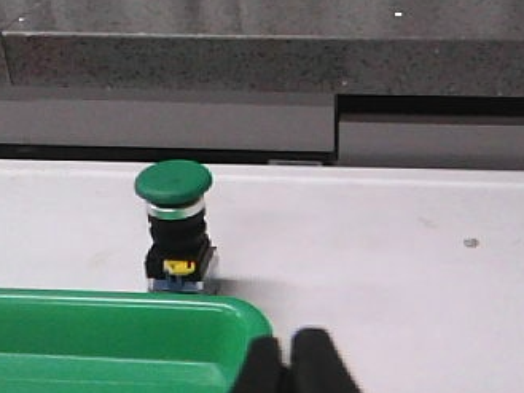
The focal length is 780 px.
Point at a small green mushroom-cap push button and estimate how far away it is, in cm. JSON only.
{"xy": [171, 182], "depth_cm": 38.2}
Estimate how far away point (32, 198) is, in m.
0.529
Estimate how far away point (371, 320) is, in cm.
40.4
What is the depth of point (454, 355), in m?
0.379
